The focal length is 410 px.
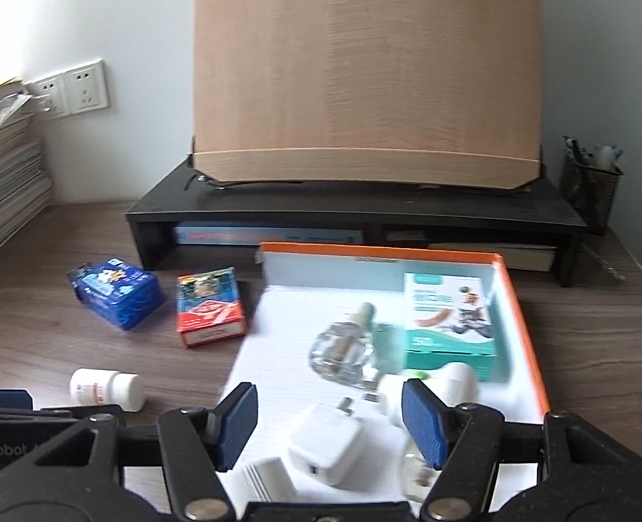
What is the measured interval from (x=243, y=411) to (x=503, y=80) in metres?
0.42

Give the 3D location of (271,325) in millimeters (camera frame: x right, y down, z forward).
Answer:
(-45, 58, 369)

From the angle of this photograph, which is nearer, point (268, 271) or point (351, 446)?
point (351, 446)

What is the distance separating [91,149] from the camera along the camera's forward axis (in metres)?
0.62

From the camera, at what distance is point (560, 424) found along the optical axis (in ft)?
0.25

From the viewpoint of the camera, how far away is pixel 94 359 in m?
0.34

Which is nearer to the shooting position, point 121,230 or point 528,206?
point 528,206

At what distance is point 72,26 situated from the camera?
509 millimetres

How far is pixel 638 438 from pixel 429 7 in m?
0.45

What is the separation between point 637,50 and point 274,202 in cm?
57.0

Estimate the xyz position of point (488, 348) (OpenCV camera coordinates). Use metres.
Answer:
(0.124, 0.064, 0.286)

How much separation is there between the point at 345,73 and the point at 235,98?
124 millimetres

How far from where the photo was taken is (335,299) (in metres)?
0.39

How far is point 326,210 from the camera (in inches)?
15.57

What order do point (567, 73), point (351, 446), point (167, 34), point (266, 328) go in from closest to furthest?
point (351, 446) → point (266, 328) → point (567, 73) → point (167, 34)

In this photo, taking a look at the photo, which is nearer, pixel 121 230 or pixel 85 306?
pixel 85 306

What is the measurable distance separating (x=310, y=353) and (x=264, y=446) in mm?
79

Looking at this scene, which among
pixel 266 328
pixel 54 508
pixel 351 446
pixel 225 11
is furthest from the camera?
pixel 225 11

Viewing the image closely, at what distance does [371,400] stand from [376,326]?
0.09 m

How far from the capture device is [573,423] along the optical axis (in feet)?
0.25

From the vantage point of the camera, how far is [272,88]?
1.387 feet

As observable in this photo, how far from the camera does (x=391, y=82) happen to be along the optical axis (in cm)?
40.3

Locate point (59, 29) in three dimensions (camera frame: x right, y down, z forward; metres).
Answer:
(-0.436, -0.397, 0.512)
